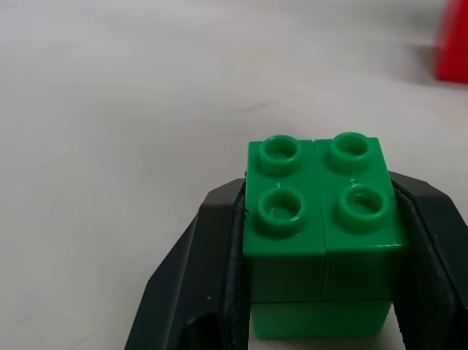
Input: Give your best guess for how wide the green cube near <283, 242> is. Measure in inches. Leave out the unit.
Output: 0.6
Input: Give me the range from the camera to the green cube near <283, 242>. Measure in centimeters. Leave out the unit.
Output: 7.3
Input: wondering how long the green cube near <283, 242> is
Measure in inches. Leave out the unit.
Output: 1.4
